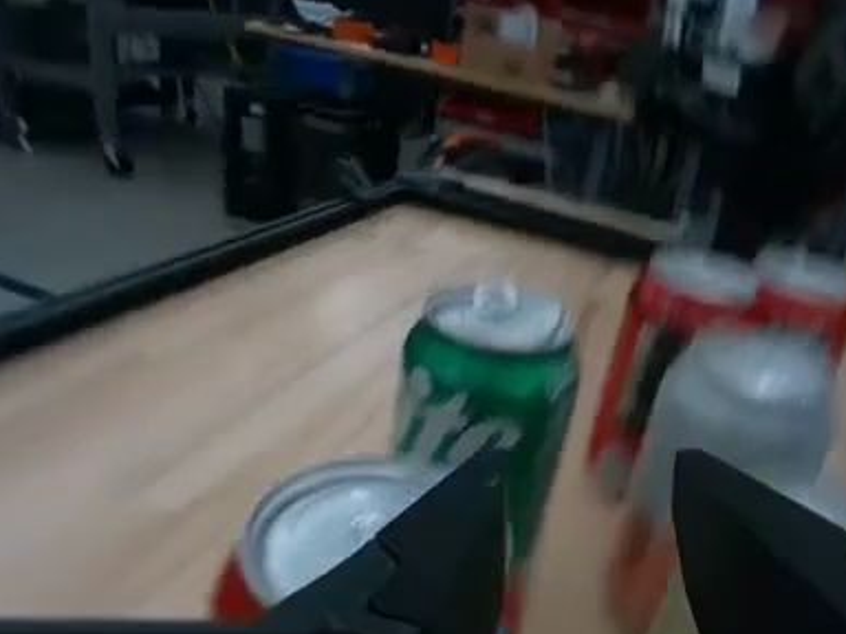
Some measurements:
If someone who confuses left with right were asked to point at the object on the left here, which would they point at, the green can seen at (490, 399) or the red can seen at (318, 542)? the green can
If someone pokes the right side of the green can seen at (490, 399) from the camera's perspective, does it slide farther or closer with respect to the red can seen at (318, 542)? closer
